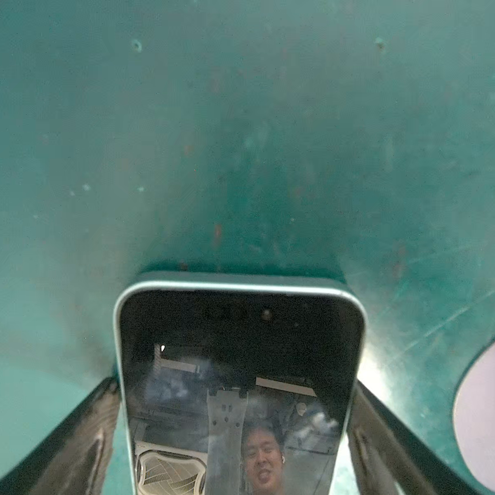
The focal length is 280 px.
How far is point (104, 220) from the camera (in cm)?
8.0
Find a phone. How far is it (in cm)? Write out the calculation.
Position in the image: (238, 351)
Edges: (121, 383), (354, 383)
Span in the image = 354 − 121 = 233 px
Actual span ≈ 6.9 cm
Depth = focal length × actual span ÷ span in the image = 280 × 6.9 ÷ 233 = 8.3 cm
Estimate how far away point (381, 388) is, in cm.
9.4
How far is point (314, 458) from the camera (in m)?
0.088
